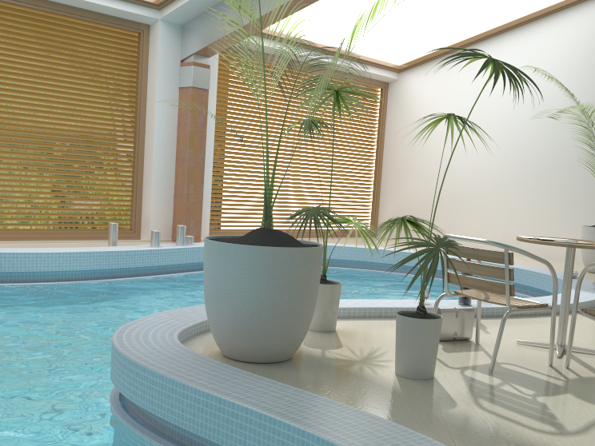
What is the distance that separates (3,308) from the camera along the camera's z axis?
19.9ft

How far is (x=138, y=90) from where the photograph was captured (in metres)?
10.0

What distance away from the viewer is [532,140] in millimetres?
11652

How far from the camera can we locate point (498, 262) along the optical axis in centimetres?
400

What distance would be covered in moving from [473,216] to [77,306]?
26.1ft

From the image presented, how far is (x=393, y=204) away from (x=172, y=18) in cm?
574

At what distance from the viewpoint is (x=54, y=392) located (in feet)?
12.7

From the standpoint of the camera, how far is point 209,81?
10.2 metres

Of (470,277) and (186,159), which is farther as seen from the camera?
(186,159)

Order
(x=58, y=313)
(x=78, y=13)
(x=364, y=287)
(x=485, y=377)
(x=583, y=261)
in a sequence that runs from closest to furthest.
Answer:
(x=485, y=377) → (x=58, y=313) → (x=364, y=287) → (x=78, y=13) → (x=583, y=261)

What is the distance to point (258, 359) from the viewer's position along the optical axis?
3757 millimetres

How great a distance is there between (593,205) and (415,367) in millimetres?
8331

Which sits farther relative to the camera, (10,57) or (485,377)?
(10,57)

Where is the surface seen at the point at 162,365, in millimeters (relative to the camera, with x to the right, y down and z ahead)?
(-634, 672, 3327)

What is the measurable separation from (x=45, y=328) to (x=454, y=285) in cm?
571

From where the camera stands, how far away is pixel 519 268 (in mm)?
9057

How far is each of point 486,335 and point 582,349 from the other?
0.65 m

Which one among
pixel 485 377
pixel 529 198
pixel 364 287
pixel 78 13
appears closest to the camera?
pixel 485 377

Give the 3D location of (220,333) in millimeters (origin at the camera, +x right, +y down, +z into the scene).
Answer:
(-411, 591, 3770)

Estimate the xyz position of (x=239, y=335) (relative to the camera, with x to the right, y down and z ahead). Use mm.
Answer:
(-303, 588, 3697)

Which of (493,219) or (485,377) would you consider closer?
(485,377)

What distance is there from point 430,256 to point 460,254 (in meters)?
0.96

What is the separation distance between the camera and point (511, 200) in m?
11.9
